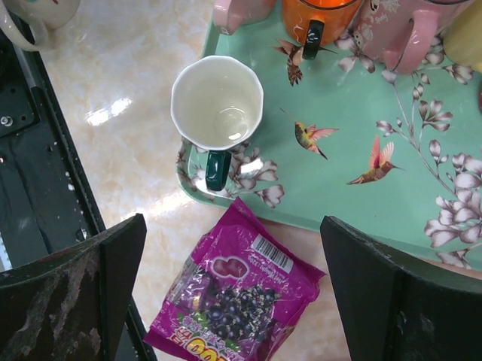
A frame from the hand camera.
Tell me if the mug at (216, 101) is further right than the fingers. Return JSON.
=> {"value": false}
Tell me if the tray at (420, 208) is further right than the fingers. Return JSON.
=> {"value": true}
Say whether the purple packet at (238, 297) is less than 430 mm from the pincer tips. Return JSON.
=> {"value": true}
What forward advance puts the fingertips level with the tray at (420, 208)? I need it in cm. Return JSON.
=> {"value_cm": 12.0}
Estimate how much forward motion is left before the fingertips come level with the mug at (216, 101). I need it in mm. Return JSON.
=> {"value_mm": 214}
